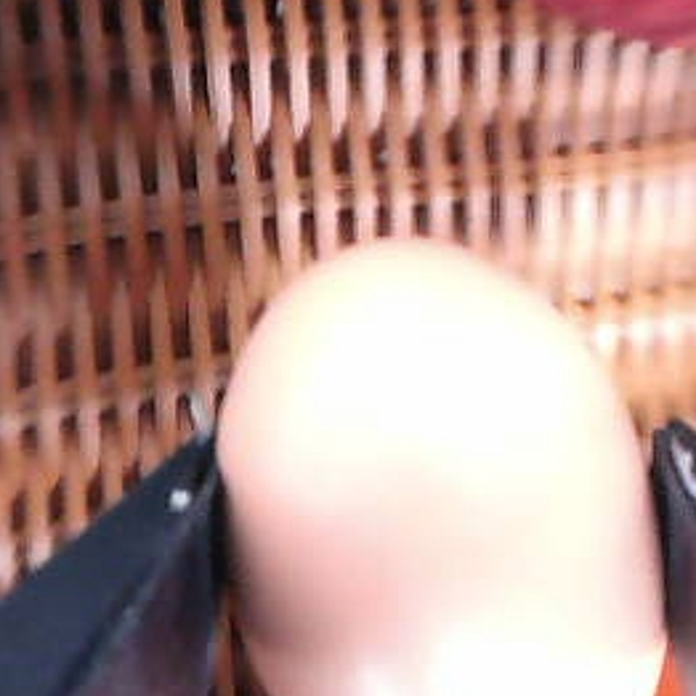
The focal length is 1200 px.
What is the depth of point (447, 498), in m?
0.11
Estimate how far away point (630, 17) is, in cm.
12.8
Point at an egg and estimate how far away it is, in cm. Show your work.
Pixel: (439, 519)
Edges: (231, 551), (651, 507)
Apparent size = √((651 - 231)² + (551 - 507)²) = 422 px
Physical size ≈ 3.9 cm
Distance = focal length · physical size / apparent size = 1200 · 3.9 / 422 = 11.1 cm
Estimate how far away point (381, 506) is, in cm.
10.6
